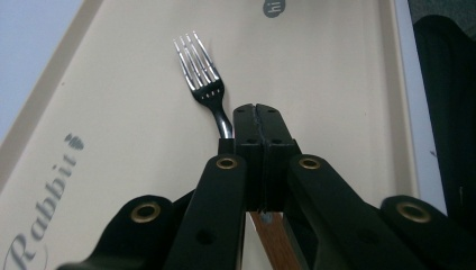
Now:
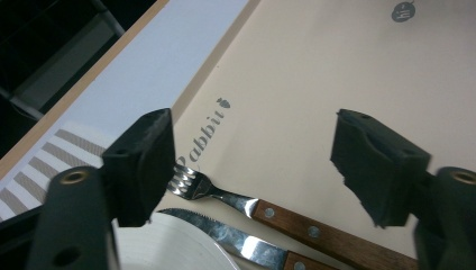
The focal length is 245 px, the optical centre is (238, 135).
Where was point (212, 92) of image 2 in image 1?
[58, 126]
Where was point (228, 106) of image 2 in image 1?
[81, 146]
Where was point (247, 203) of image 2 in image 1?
out of view
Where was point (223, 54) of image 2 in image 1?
[70, 63]
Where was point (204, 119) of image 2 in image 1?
[50, 170]
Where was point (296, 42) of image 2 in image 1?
[162, 43]
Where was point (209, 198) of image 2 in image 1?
out of view
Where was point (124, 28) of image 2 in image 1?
out of view
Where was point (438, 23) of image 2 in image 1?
[306, 20]
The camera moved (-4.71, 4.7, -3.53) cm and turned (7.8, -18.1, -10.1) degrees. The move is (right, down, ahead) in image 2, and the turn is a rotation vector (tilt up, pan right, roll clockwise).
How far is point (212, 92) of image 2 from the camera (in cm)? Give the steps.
Same point in image 1: (58, 126)
Lens distortion: small
Without the rotation = (58, 126) rotated by (-7.8, 18.1, 10.1) degrees = (158, 138)
Disparity in x = 158 - 212 = -54 px
Pixels from centre = 158 - 238 = -80 px
Depth = (focal length · move right - pixels from centre · move ahead) / disparity = (245 · (-4.71) - (-80) · (-3.53)) / (-54) = (-1153.95 - 282.4) / (-54) = -1436.35 / (-54) = 26.6 cm
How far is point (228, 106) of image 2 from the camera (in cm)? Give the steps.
Same point in image 1: (81, 146)
Lens distortion: small
Without the rotation = (81, 146) rotated by (-7.8, 18.1, 10.1) degrees = (171, 158)
Disparity in x = 171 - 228 = -57 px
Pixels from centre = 171 - 238 = -67 px
Depth = (focal length · move right - pixels from centre · move ahead) / disparity = (245 · (-4.71) - (-67) · (-3.53)) / (-57) = (-1153.95 - 236.51) / (-57) = -1390.46 / (-57) = 24.4 cm
